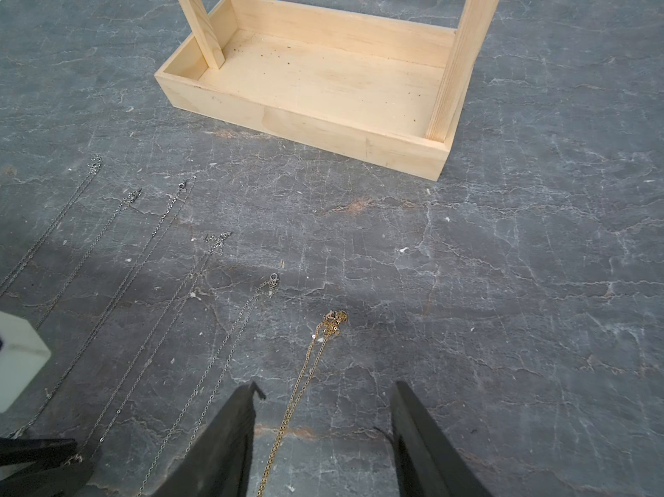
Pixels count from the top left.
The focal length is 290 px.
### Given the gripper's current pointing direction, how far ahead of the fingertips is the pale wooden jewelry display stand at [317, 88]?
About 304 mm, forward only.

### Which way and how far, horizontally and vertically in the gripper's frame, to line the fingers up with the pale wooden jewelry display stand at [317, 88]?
Move 7 mm to the left and 93 mm up.

